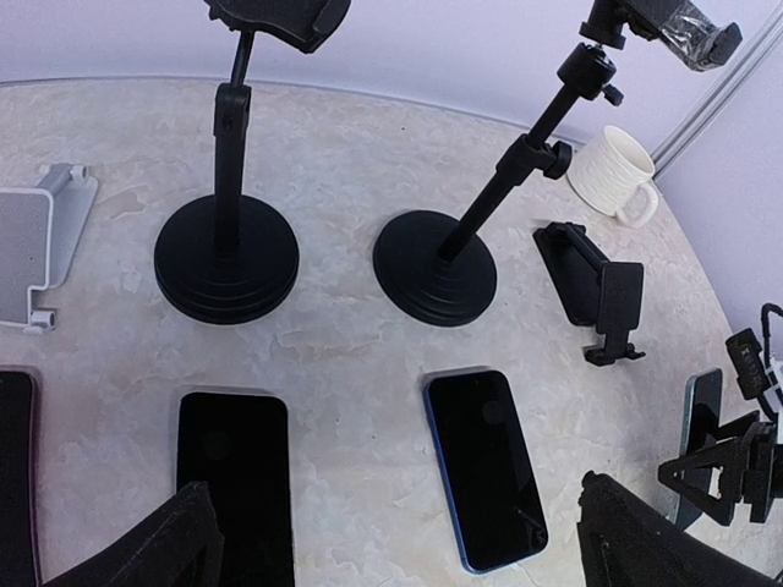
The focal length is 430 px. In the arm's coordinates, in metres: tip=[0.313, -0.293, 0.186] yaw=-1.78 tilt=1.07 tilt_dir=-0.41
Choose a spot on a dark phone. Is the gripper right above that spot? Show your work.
Dark phone: at (471, 412)
Where the gripper would land: (299, 528)
Offset right in the picture ≈ 0.120 m
Offset up in the picture ≈ 0.085 m
Picture right, in the arm's axes = (cos(yaw), sin(yaw)) = (cos(-1.78), sin(-1.78)) = (-0.208, -0.978)
Picture up, in the arm's axes = (-sin(yaw), cos(yaw)) = (0.978, -0.208)
Move = offset right * picture right + offset up * picture up = 0.120 * (-0.208, -0.978) + 0.085 * (0.978, -0.208) = (0.058, -0.135) m
Goal = tip + move = (0.313, -0.293) + (0.058, -0.135) = (0.371, -0.428) m
Length of the move = sqrt(0.058^2 + (-0.135)^2) = 0.147 m
Lined up (within 0.02 m)? 0.147 >= 0.02, so no
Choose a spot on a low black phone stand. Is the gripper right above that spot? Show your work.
Low black phone stand: at (600, 290)
Where the gripper would land: (299, 528)
Offset right in the picture ≈ 0.247 m
Offset up in the picture ≈ 0.191 m
Picture right, in the arm's axes = (cos(yaw), sin(yaw)) = (cos(-1.78), sin(-1.78)) = (-0.208, -0.978)
Picture up, in the arm's axes = (-sin(yaw), cos(yaw)) = (0.978, -0.208)
Move = offset right * picture right + offset up * picture up = 0.247 * (-0.208, -0.978) + 0.191 * (0.978, -0.208) = (0.135, -0.281) m
Goal = tip + move = (0.313, -0.293) + (0.135, -0.281) = (0.448, -0.574) m
Length of the move = sqrt(0.135^2 + (-0.281)^2) = 0.312 m
Lined up (within 0.02 m)? 0.312 >= 0.02, so no
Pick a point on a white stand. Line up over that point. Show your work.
White stand: at (42, 217)
Where the gripper would land: (299, 528)
Offset right in the picture ≈ -0.203 m
Offset up in the picture ≈ 0.157 m
Picture right, in the arm's axes = (cos(yaw), sin(yaw)) = (cos(-1.78), sin(-1.78)) = (-0.208, -0.978)
Picture up, in the arm's axes = (-sin(yaw), cos(yaw)) = (0.978, -0.208)
Move = offset right * picture right + offset up * picture up = -0.203 * (-0.208, -0.978) + 0.157 * (0.978, -0.208) = (0.196, 0.166) m
Goal = tip + move = (0.313, -0.293) + (0.196, 0.166) = (0.509, -0.127) m
Length of the move = sqrt(0.196^2 + 0.166^2) = 0.257 m
Lined up before the move (within 0.02 m)? 0.257 >= 0.02, so no
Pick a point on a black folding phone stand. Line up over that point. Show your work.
Black folding phone stand: at (226, 251)
Where the gripper would land: (299, 528)
Offset right in the picture ≈ -0.070 m
Offset up in the picture ≈ 0.181 m
Picture right, in the arm's axes = (cos(yaw), sin(yaw)) = (cos(-1.78), sin(-1.78)) = (-0.208, -0.978)
Picture up, in the arm's axes = (-sin(yaw), cos(yaw)) = (0.978, -0.208)
Move = offset right * picture right + offset up * picture up = -0.070 * (-0.208, -0.978) + 0.181 * (0.978, -0.208) = (0.192, 0.031) m
Goal = tip + move = (0.313, -0.293) + (0.192, 0.031) = (0.505, -0.262) m
Length of the move = sqrt(0.192^2 + 0.031^2) = 0.194 m
Lined up before the move (within 0.02 m)? 0.194 >= 0.02, so no
